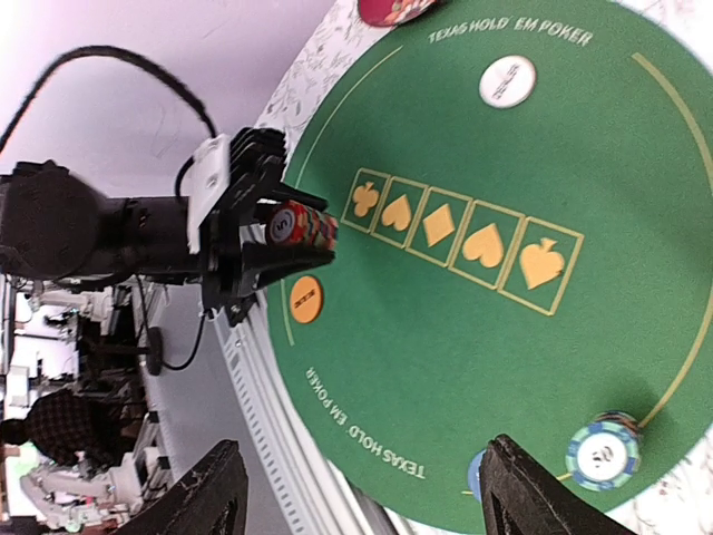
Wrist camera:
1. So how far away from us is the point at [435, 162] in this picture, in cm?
30.3 centimetres from the camera.
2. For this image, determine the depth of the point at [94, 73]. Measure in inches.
It's 16.7 inches away.
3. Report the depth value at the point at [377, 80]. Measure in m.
That's 0.370 metres.
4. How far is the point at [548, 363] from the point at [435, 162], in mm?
Just about 181 millimetres.
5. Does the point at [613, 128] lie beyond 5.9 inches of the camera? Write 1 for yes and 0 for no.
1
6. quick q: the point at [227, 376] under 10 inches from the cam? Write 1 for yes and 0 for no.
0
